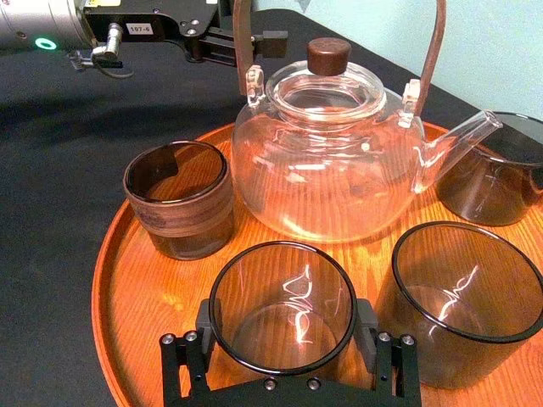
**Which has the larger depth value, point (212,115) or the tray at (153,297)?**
point (212,115)

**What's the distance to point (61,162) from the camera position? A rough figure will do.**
35 centimetres

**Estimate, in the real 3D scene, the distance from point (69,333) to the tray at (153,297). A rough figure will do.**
6 centimetres

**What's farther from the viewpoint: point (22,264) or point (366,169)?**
point (22,264)

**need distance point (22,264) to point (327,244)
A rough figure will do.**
23 centimetres

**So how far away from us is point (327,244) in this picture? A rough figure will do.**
24 centimetres

